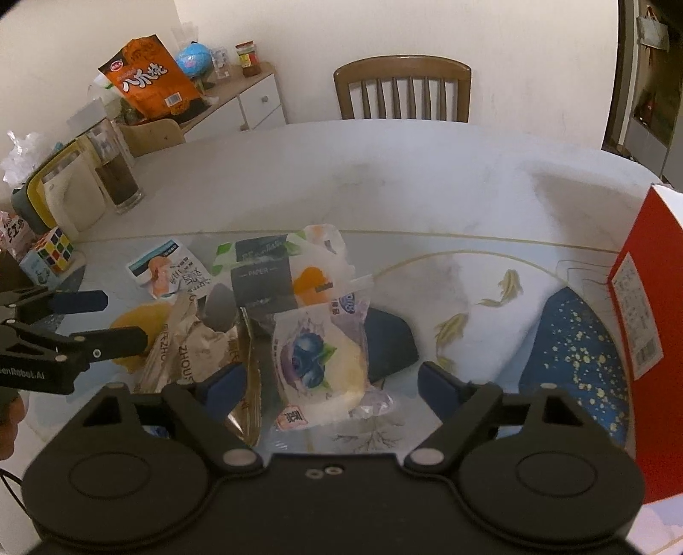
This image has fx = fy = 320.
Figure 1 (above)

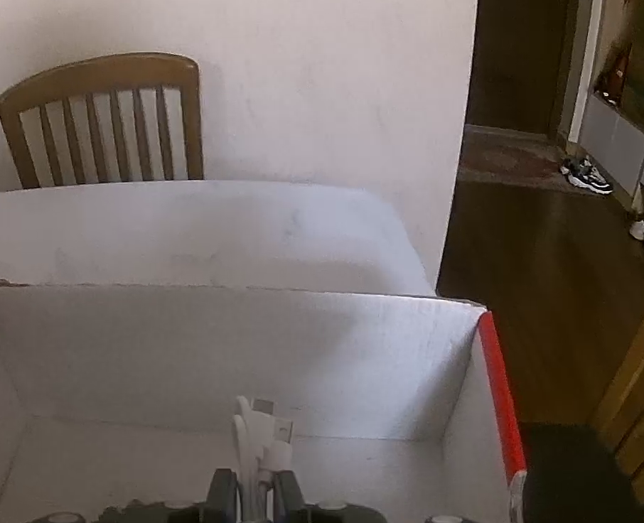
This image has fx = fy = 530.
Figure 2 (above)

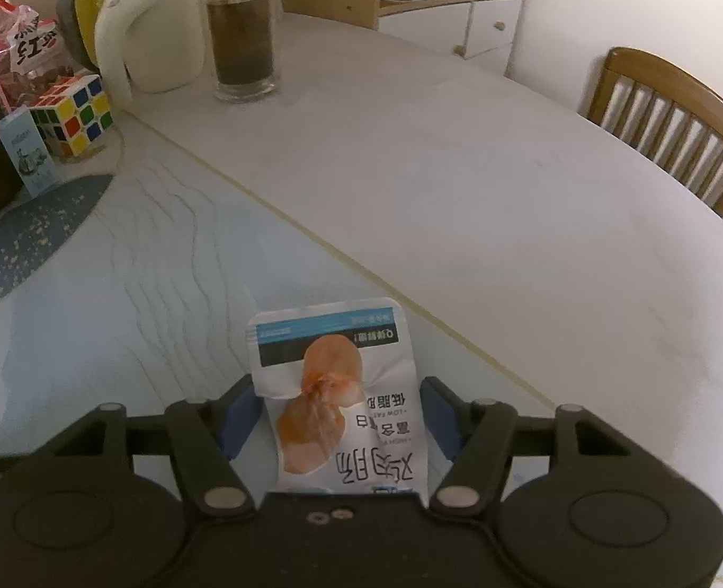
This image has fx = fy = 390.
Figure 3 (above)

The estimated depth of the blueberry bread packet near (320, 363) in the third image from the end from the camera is 0.17 metres.
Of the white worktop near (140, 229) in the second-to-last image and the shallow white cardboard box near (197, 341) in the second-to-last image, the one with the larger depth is the white worktop.
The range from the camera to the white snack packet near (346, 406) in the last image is 0.13 metres.
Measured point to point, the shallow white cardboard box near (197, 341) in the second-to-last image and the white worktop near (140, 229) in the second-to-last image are 0.27 metres apart.
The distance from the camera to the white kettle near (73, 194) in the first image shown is 0.39 metres.
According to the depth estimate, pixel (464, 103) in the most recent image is 0.33 metres from the camera.
